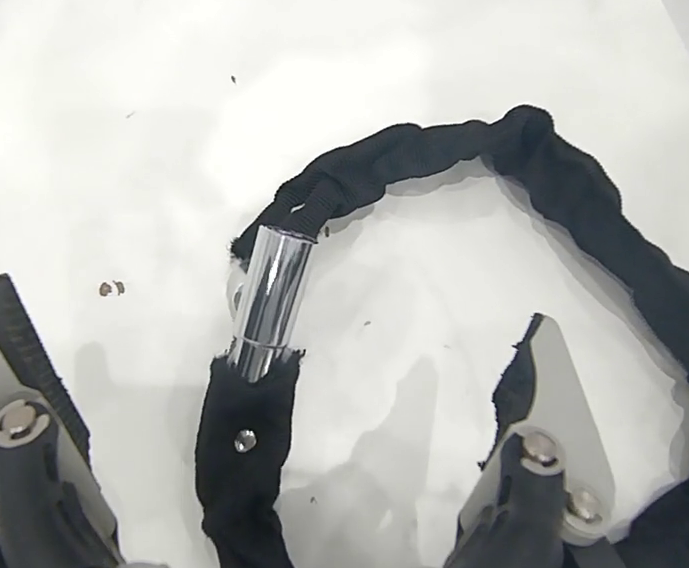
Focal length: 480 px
[request] Tell me the distance between the camera and the point at 92,142. [centimeters]
[reply] approximately 18.3cm
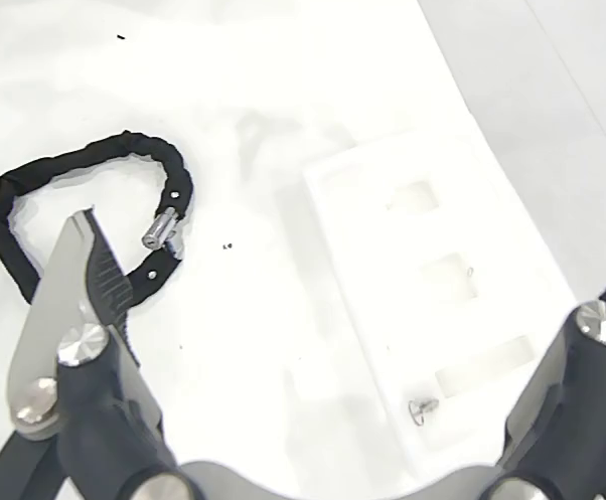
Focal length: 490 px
[request] Tell me the distance between the camera and the key near 421,411. [centimeters]
[reply] approximately 42.4cm
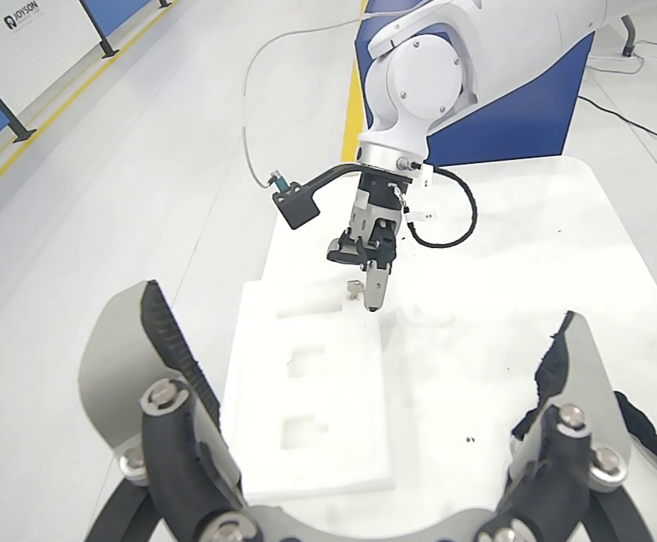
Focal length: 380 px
[request] Tell me the distance between the camera and the blue cabinet near 515,123. [centimeters]
[reply] approximately 70.7cm
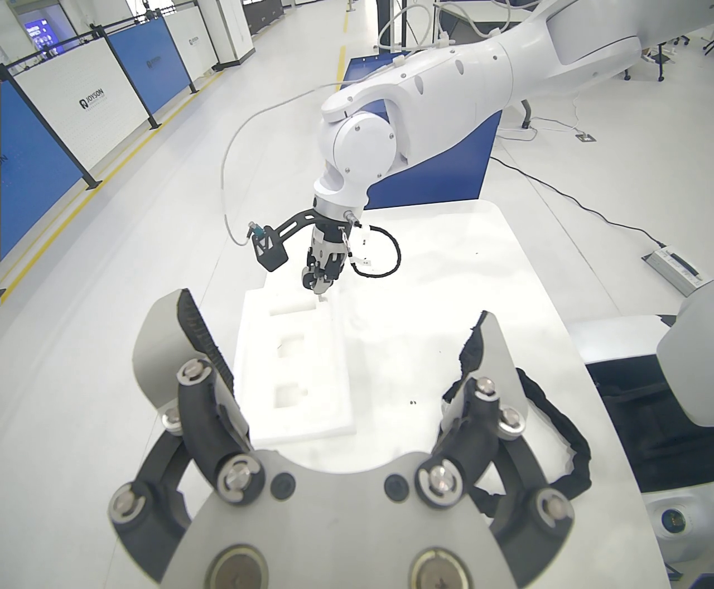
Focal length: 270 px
[request] Tell me the distance between the camera and the box near 441,173. [centimeters]
[reply] approximately 71.6cm
